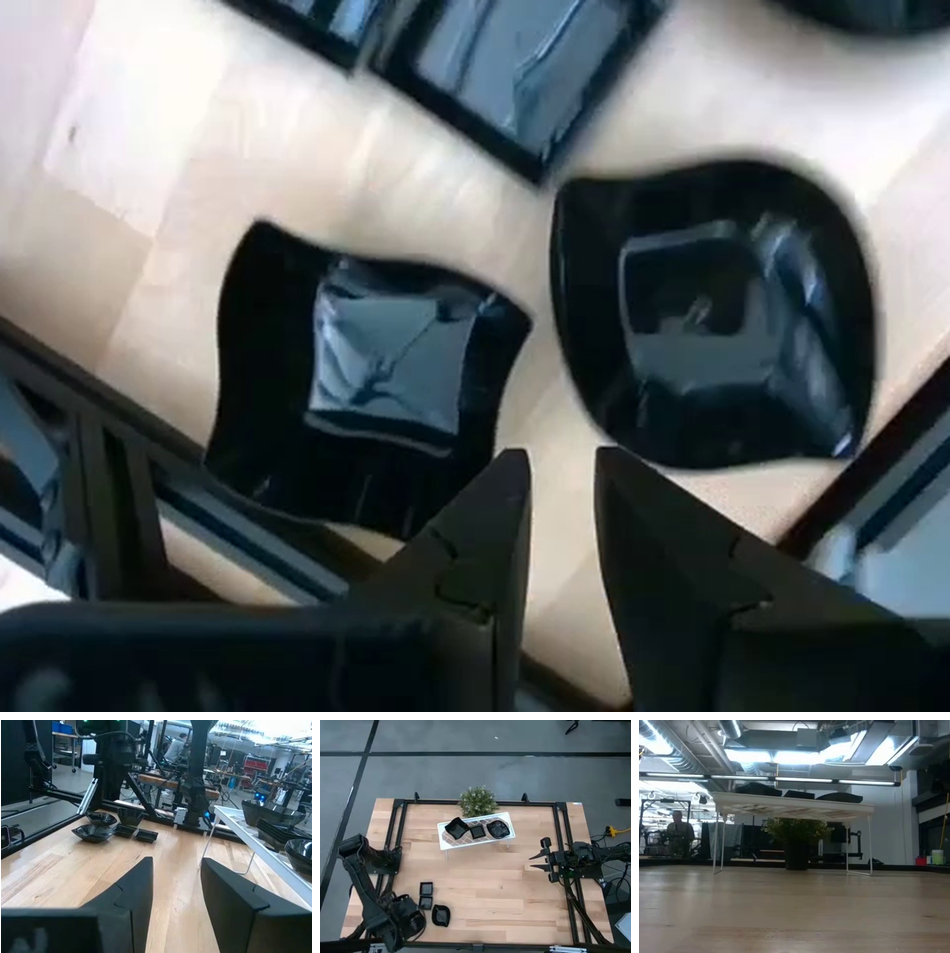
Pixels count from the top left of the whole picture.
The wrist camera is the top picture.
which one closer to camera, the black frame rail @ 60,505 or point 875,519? That's the black frame rail @ 60,505.
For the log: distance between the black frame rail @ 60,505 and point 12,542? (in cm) Somewhere around 7.2 centimeters.
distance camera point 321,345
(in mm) Maybe 192 millimeters.
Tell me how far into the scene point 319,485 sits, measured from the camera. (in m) Around 0.202 meters.
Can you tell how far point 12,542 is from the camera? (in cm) It's 23.7 centimeters away.
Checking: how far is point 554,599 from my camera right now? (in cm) Point 554,599 sits about 23.8 centimeters away.
